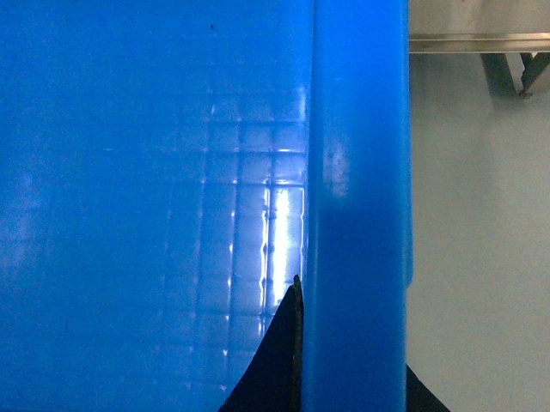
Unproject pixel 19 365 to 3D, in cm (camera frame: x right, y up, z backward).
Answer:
(-16.1, -9.4, -21.2)

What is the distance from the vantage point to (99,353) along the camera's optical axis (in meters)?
0.209

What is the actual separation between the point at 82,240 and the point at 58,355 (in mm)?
72

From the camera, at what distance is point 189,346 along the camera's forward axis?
0.203 meters

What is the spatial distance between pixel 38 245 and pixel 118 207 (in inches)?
2.47

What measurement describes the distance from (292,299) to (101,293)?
0.175 m

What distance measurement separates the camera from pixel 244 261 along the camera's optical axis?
8.25 inches

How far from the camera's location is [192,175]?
8.61 inches

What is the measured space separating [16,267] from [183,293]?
118mm

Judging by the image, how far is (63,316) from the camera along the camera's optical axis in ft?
0.707

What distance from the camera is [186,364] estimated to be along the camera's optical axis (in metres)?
0.203

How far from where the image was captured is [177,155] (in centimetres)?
22.1

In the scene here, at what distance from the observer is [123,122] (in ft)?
0.747

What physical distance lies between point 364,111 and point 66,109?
244mm

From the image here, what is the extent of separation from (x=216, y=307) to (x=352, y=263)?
16.0 centimetres

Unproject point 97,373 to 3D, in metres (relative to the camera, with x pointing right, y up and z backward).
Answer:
(-0.112, -0.099, -0.209)

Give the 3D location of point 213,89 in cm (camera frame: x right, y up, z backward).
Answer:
(-4.4, 8.2, -22.6)

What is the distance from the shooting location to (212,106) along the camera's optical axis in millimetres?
225
